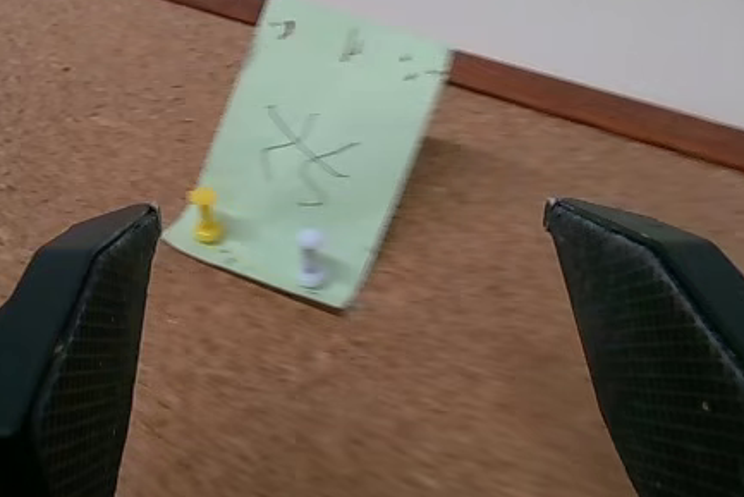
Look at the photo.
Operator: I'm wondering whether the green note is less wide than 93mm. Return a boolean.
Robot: True
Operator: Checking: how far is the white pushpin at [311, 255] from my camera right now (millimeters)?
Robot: 161mm.
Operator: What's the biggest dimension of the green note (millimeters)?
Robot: 71mm.
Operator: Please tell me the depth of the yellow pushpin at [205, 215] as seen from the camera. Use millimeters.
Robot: 164mm.
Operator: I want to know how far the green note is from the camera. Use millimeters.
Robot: 171mm.
